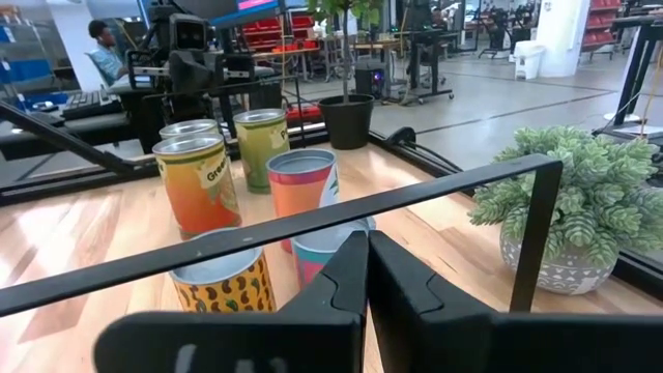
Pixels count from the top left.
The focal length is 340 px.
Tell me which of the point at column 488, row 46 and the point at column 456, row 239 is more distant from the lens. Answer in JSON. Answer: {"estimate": "point at column 488, row 46"}
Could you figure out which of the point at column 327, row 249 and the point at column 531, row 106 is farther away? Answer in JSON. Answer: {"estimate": "point at column 531, row 106"}
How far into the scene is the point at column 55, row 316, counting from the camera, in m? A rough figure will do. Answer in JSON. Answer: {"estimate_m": 0.29}
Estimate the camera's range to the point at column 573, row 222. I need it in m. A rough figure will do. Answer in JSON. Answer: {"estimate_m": 0.25}
